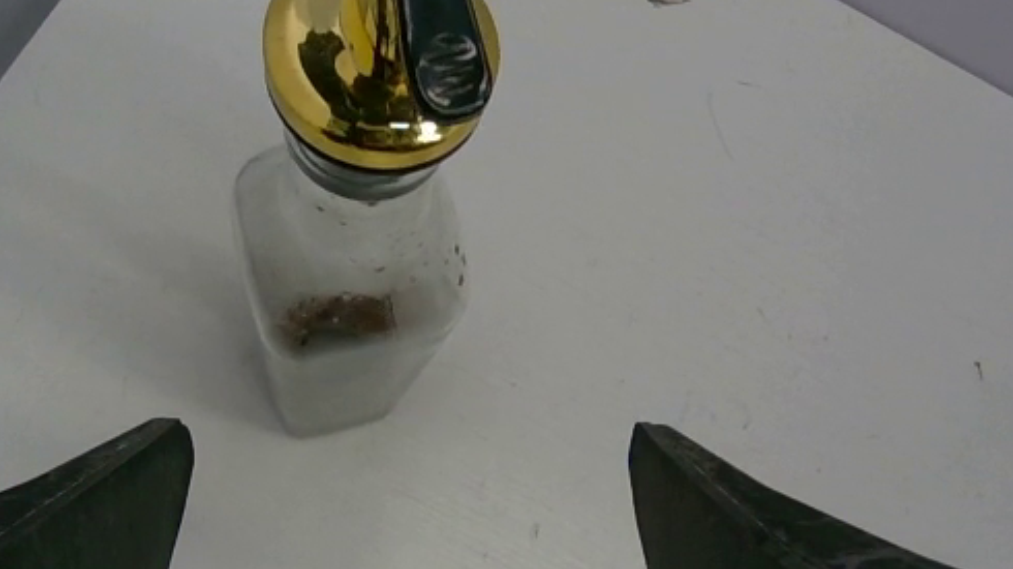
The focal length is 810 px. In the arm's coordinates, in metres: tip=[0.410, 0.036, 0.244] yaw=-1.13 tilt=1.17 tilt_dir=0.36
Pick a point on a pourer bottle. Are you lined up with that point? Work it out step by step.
Pourer bottle: at (350, 288)
Where the gripper would land if it went straight down: (330, 523)
Offset right in the image: about -0.009 m (measured in the arm's xy plane; from this camera angle, the point appears right of the landing spot)
Offset up in the image: about 0.036 m
Image right, in the arm's axes = (cos(yaw), sin(yaw)) = (cos(-1.13), sin(-1.13)) = (0.427, -0.904)
Image up, in the arm's axes = (-sin(yaw), cos(yaw)) = (0.904, 0.427)
Move = offset right * image right + offset up * image up = -0.009 * (0.427, -0.904) + 0.036 * (0.904, 0.427) = (0.029, 0.024) m
Goal = tip + move = (0.410, 0.036) + (0.029, 0.024) = (0.439, 0.060) m
Distance to move = sqrt(0.029^2 + 0.024^2) = 0.038 m
Lined up (within 0.02 m)? 0.038 >= 0.02, so no
